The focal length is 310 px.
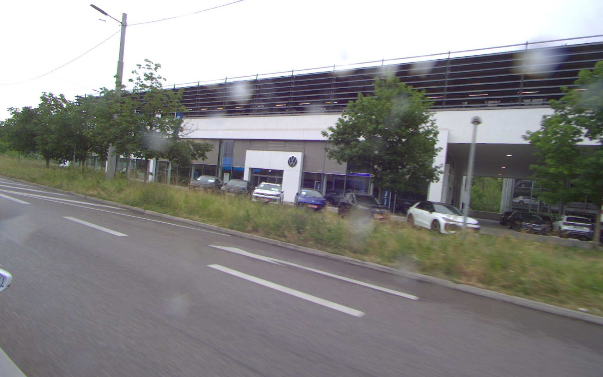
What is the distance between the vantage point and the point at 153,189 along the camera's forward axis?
14.0 metres

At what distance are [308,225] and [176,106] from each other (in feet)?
36.9

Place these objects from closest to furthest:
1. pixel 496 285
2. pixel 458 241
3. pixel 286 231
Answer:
pixel 496 285, pixel 458 241, pixel 286 231

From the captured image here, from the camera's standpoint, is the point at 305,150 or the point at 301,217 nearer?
the point at 301,217

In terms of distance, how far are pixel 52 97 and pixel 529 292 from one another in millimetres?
38588

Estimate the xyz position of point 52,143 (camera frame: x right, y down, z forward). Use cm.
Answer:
(-1851, -379, 2296)

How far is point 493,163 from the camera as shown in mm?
32643

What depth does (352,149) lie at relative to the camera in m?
17.3

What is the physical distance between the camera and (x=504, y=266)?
23.0 ft

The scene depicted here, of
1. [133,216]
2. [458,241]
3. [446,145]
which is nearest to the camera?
[458,241]

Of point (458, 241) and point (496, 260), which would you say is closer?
point (496, 260)

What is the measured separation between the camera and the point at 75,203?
13.0 meters

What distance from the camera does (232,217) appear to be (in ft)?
36.7

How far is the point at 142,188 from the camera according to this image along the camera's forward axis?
16.4 meters

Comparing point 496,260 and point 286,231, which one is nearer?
point 496,260

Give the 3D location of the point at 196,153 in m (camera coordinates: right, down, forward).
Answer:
(-6.54, -2.57, 19.12)

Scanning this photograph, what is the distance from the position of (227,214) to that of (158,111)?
358 inches

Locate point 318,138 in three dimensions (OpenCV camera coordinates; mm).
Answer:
(1516, -5361, 29444)

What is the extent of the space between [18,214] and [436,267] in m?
11.2

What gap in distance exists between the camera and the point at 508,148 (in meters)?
24.0

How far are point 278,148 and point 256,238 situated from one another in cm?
2363

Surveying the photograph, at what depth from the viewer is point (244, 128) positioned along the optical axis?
114 feet

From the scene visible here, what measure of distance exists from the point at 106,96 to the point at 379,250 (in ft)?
55.8
